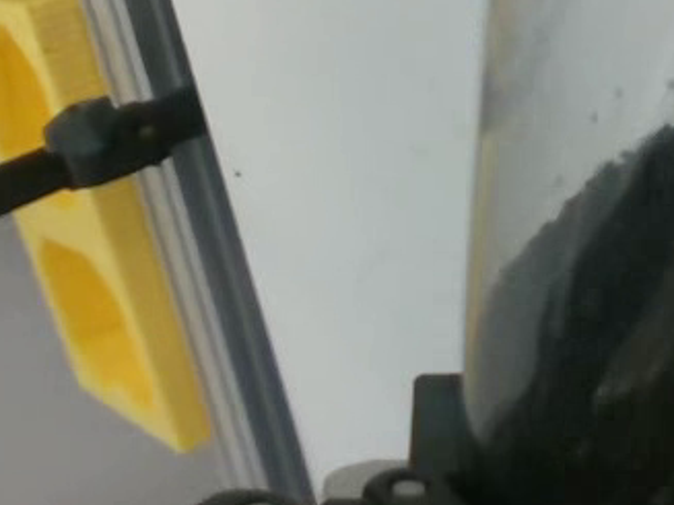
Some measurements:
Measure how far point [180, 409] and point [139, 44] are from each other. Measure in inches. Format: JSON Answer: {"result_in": 9.7}
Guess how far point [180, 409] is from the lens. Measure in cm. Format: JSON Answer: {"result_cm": 80.0}
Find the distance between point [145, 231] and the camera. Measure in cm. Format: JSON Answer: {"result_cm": 75.6}
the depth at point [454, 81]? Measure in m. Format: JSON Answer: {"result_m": 0.392}
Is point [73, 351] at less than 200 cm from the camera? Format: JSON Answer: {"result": true}
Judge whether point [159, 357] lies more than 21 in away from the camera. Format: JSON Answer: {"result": true}
